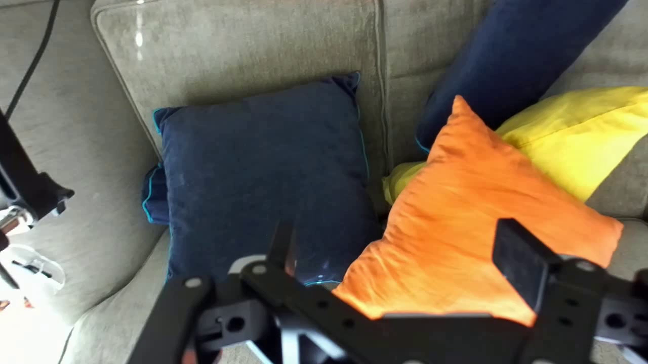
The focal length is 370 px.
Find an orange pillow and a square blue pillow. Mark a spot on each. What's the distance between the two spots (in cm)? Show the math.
Orange pillow: at (471, 217), depth ≈ 49.2 cm
Square blue pillow: at (268, 176), depth ≈ 63.3 cm
Gap in the image plane ≈ 29.6 cm
Depth gap = 63.3 - 49.2 = 14.1 cm
Distance = √(gap in the image plane² + depth gap²) = √(29.6² + 14.1²) = 32.8 cm
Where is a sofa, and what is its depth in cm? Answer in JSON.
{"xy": [237, 55], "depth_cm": 73.9}
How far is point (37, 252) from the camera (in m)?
0.770
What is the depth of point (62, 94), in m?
0.711
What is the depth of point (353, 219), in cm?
63.6
